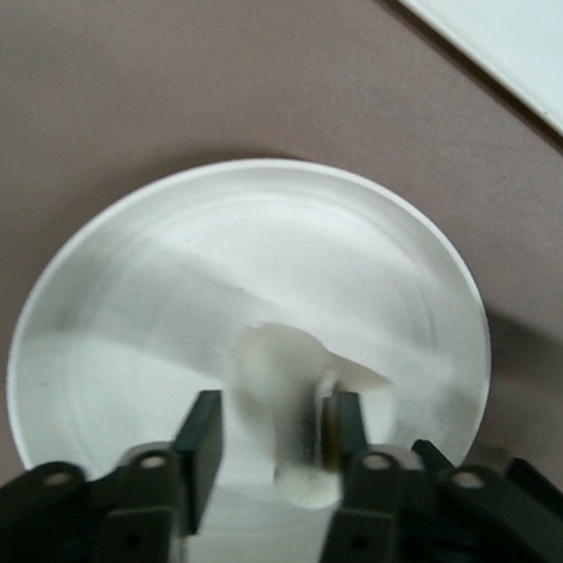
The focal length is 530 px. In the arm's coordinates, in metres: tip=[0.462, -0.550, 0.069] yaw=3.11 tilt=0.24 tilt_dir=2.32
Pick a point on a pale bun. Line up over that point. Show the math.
Pale bun: pixel (279, 401)
Going straight down, the gripper lands at: (277, 442)
Gap right in the picture ≈ 0.001 m
Gap up in the picture ≈ 0.019 m
Picture right, in the arm's axes = (cos(yaw), sin(yaw)) = (cos(3.11), sin(3.11)) = (-1.000, 0.032)
Picture up, in the arm's axes = (-sin(yaw), cos(yaw)) = (-0.032, -1.000)
Move = gap right × picture right + gap up × picture up = 0.001 × (-1.000, 0.032) + 0.019 × (-0.032, -1.000) = (-0.002, -0.019) m
New position = tip + move = (0.462, -0.550) + (-0.002, -0.019) = (0.460, -0.569) m
Distance to move = √((-0.002)² + (-0.019)²) = 0.019 m
Lined up before moving (within 0.02 m)? 0.019 < 0.02, so yes
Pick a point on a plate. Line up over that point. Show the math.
Plate: pixel (186, 264)
Going straight down, the gripper lands at: (277, 442)
Gap right in the picture ≈ -0.027 m
Gap up in the picture ≈ 0.041 m
Picture right, in the arm's axes = (cos(yaw), sin(yaw)) = (cos(3.11), sin(3.11)) = (-1.000, 0.032)
Picture up, in the arm's axes = (-sin(yaw), cos(yaw)) = (-0.032, -1.000)
Move = gap right × picture right + gap up × picture up = -0.027 × (-1.000, 0.032) + 0.041 × (-0.032, -1.000) = (0.026, -0.042) m
New position = tip + move = (0.462, -0.550) + (0.026, -0.042) = (0.488, -0.592) m
Distance to move = √(0.026² + (-0.042)²) = 0.049 m
Lined up before moving (within 0.02 m)? 0.049 ≥ 0.02, so no
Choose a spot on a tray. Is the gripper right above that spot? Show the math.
Tray: pixel (550, 10)
Going straight down, the gripper lands at: (277, 442)
Gap right in the picture ≈ 0.122 m
Gap up in the picture ≈ 0.137 m
Picture right, in the arm's axes = (cos(yaw), sin(yaw)) = (cos(3.11), sin(3.11)) = (-1.000, 0.032)
Picture up, in the arm's axes = (-sin(yaw), cos(yaw)) = (-0.032, -1.000)
Move = gap right × picture right + gap up × picture up = 0.122 × (-1.000, 0.032) + 0.137 × (-0.032, -1.000) = (-0.126, -0.133) m
New position = tip + move = (0.462, -0.550) + (-0.126, -0.133) = (0.336, -0.683) m
Distance to move = √((-0.126)² + (-0.133)²) = 0.183 m
Lined up (within 0.02 m)? 0.183 ≥ 0.02, so no
